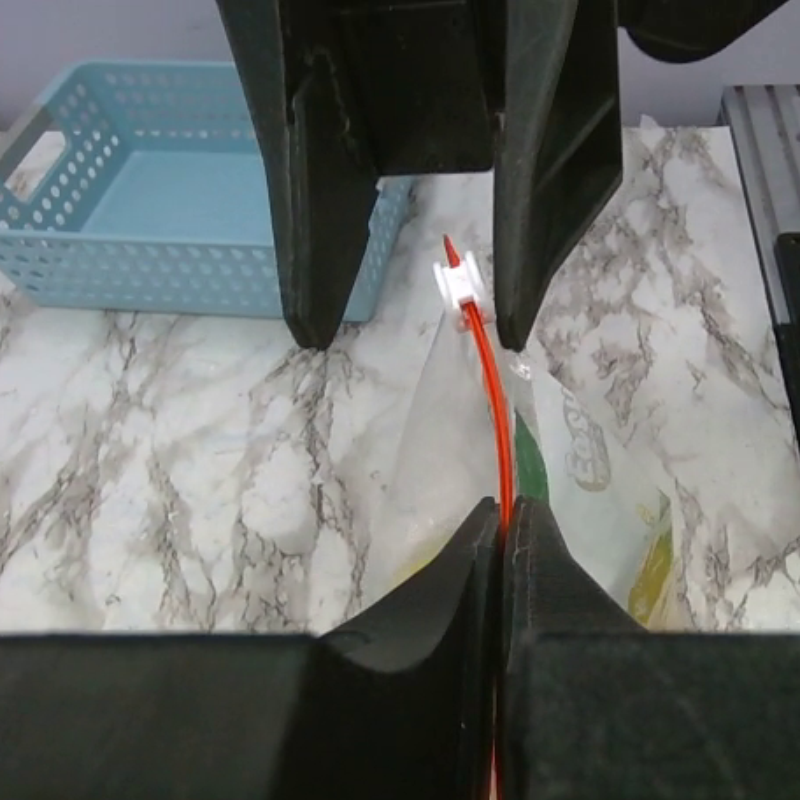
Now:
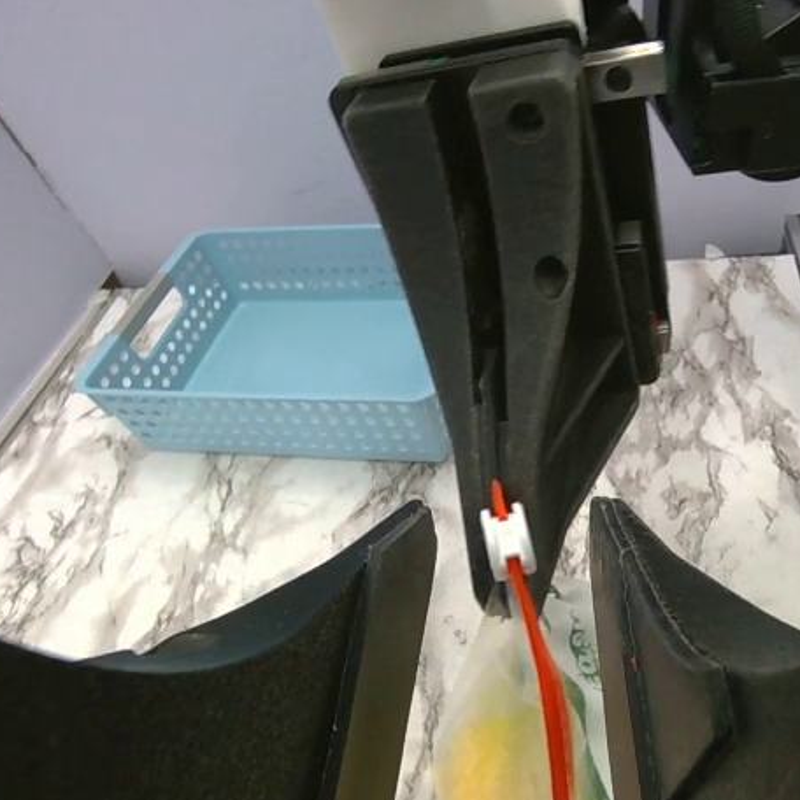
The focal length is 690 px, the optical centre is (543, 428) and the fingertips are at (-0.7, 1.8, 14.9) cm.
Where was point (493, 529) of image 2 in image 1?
[445, 277]
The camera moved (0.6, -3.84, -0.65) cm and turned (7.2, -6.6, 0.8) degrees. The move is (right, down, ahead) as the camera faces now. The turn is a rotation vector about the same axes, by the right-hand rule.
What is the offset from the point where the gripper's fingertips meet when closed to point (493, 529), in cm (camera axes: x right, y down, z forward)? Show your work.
Match in image 1: (445, 277)
Lens distortion: small
Corrected for the turn = (445, 277) rotated by (-7.2, 6.6, -0.8) degrees = (525, 368)
Disparity in y = 368 - 529 = -161 px
Pixels from centre = 368 - 428 = -60 px
Depth = (focal length · move down - pixels from centre · move ahead) / disparity = (690 · (-3.84) - (-60) · (-0.65)) / (-161) = (-2649.6 - 39) / (-161) = -2688.6 / (-161) = 16.7 cm
Right of the camera = (x - centre x) · depth / focal length = (493 - 543) · 16.7 / 690 = -1.2 cm
Down from the camera = (y - centre y) · depth / focal length = (529 - 428) · 16.7 / 690 = 2.4 cm
Offset = (right, down, depth) - fingertips = (-1.2, 2.4, 16.7) - (-0.7, 1.8, 14.9) = (-0.5, 0.6, 1.8) cm
Between the fingers? maybe
